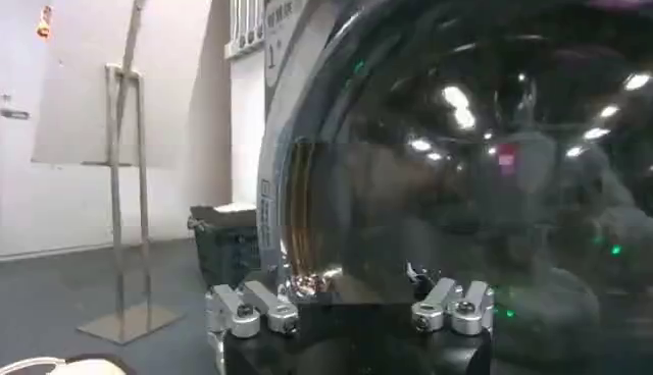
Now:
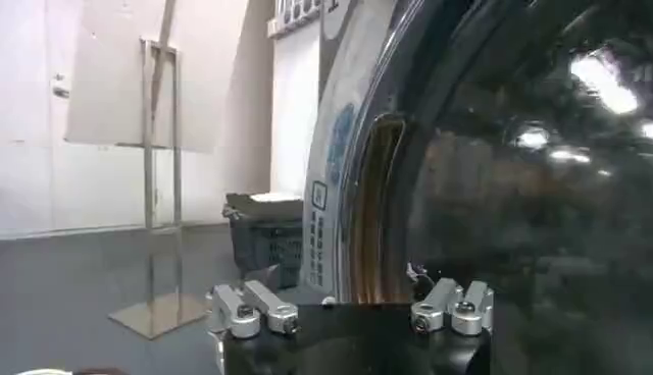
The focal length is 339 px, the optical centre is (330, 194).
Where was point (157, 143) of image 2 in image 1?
[123, 161]
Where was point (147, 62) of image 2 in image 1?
[111, 87]
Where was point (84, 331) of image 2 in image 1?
[54, 344]
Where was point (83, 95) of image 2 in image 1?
[49, 118]
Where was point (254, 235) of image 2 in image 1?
[219, 244]
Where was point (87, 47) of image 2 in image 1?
[54, 74]
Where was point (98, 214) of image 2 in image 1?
[54, 235]
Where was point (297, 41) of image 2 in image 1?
[252, 63]
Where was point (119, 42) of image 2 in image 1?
[85, 69]
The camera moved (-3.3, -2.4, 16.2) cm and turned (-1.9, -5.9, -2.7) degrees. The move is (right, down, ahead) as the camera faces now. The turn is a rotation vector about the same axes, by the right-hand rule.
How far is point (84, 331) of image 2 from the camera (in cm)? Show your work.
In image 1: (54, 344)
Lens distortion: small
Corrected for the turn = (54, 344) rotated by (1.9, 5.9, 2.7) degrees = (105, 309)
Shift in y = 309 - 331 = -22 px
Pixels from centre = 309 - 194 = 115 px
Depth = (focal length * move down - pixels from centre * move ahead) / shift = (339 * (-2.4) - 115 * 16.2) / (-22) = (-813.6 - 1863) / (-22) = -2676.6 / (-22) = 121.7 cm
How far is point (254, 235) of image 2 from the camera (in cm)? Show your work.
In image 1: (219, 244)
Lens distortion: small
Corrected for the turn = (219, 244) rotated by (1.9, 5.9, 2.7) degrees = (255, 227)
Shift in y = 227 - 235 = -8 px, too small to triangulate
Estimated depth ~ 151.4 cm
